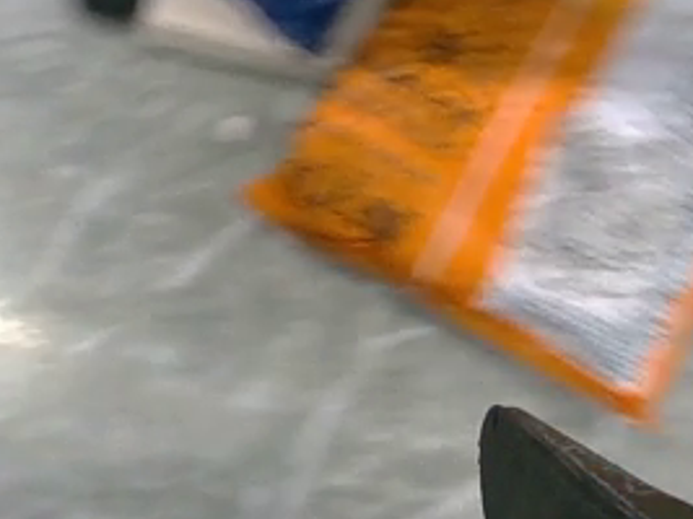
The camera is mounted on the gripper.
Looking through the camera, the spot at column 559, row 286 is about thirty-seven centimetres away.
The distance between the lens and the spot at column 639, row 131 is thirty-eight centimetres.
From where the picture was taken, the spot at column 445, row 483 is about forty-one centimetres away.
From the viewpoint of this photo, the spot at column 380, row 190 is thirty-seven centimetres away.
distance from the spot at column 380, row 190 to the spot at column 559, row 286 is roughly seven centimetres
